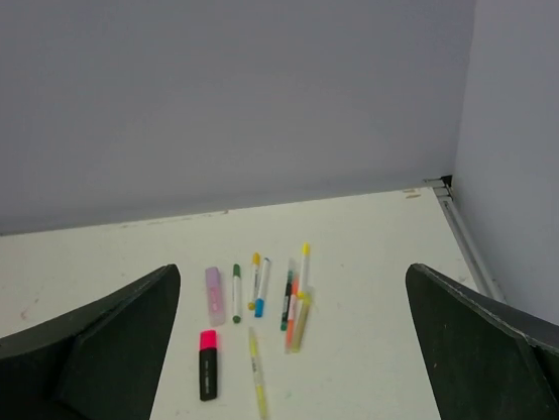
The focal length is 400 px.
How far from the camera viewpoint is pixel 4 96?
29.78 inches

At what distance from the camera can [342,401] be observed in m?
0.524

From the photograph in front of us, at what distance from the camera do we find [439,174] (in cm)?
85.6

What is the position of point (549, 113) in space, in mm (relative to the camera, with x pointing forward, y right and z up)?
(473, 335, 119)

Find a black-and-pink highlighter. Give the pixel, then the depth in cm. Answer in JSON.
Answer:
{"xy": [208, 366], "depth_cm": 58.2}

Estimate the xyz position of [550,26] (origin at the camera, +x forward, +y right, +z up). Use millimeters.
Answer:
(453, 323, 219)

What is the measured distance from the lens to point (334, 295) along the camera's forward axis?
0.656 metres

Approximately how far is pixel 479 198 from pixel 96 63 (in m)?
0.737

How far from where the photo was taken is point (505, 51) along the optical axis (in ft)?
1.864

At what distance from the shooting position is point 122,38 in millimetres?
683

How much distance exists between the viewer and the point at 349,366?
559mm

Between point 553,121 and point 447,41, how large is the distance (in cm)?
28.6

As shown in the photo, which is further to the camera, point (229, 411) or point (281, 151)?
point (281, 151)

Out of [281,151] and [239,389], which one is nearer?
[239,389]

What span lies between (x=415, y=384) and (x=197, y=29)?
2.115ft

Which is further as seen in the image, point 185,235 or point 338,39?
point 185,235

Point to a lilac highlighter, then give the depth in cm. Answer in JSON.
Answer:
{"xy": [214, 296], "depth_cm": 69.2}

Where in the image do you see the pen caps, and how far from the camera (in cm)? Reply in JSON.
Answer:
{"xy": [259, 309], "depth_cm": 65.5}

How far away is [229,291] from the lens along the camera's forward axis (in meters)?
0.700

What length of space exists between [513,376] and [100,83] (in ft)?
2.635
